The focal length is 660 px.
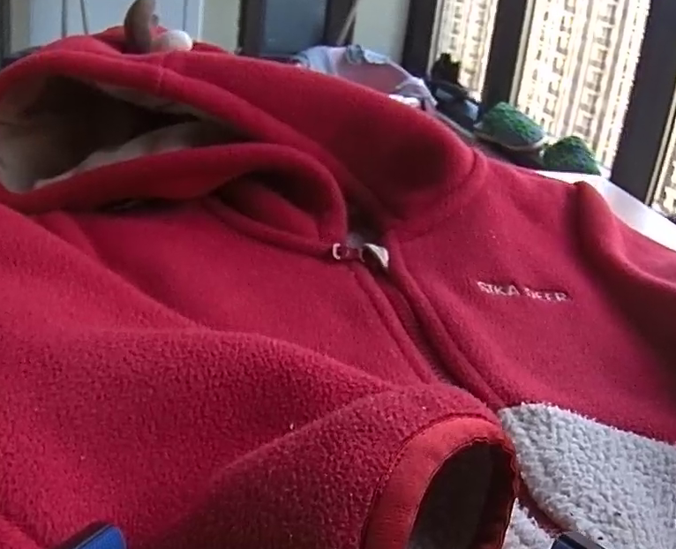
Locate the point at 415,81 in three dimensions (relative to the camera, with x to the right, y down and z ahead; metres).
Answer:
(0.260, -0.662, 2.179)

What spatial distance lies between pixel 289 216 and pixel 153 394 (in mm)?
148

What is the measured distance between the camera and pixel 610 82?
152.7 cm

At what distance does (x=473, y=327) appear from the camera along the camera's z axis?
0.259 metres

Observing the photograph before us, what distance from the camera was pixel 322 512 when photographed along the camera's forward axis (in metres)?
0.121

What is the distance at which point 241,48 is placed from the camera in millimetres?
2465

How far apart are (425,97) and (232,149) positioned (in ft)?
6.283

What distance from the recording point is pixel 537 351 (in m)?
0.258

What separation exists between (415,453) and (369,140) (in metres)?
0.218

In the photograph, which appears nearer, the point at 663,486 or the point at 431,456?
the point at 431,456

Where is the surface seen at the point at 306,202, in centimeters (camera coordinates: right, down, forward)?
(-1.4, -3.3, 30.5)

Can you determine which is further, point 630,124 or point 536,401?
point 630,124

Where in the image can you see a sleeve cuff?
(457, 537)

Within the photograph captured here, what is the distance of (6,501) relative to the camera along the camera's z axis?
0.133 m

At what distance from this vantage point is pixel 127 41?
33.2 cm

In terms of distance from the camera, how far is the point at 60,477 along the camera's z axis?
146 millimetres

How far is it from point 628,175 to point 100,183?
1.346 m
